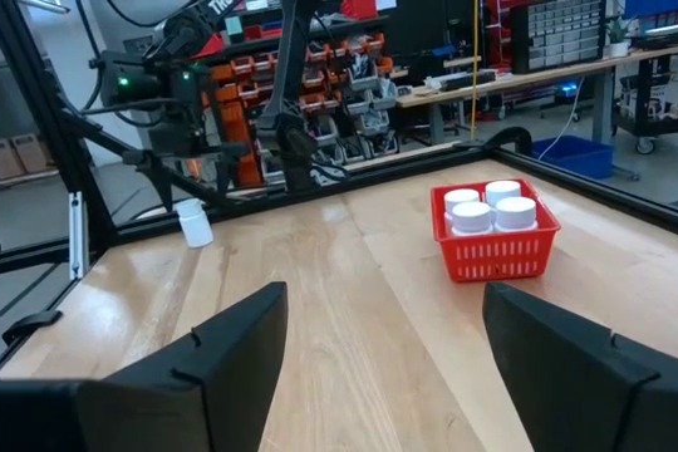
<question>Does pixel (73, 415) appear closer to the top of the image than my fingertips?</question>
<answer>No.</answer>
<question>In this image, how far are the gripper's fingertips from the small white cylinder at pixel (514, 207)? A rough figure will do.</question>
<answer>Around 32 centimetres to the small white cylinder at pixel (514, 207).</answer>
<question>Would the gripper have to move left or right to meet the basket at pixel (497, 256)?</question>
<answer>Hmm, right.</answer>
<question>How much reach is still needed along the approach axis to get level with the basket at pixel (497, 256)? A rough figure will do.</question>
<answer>It's 26 centimetres.</answer>
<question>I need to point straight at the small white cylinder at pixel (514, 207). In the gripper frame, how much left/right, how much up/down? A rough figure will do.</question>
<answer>The alignment correction needed for the small white cylinder at pixel (514, 207) in the gripper frame is 15 centimetres to the right and 6 centimetres down.</answer>
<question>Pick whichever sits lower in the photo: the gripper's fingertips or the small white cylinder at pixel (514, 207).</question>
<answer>In the photo, the gripper's fingertips appear lower than the small white cylinder at pixel (514, 207).</answer>
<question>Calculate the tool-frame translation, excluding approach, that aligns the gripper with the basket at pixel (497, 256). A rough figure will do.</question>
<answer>To line the gripper up with the basket at pixel (497, 256) in its own frame, it should move 14 centimetres to the right and 11 centimetres down.</answer>
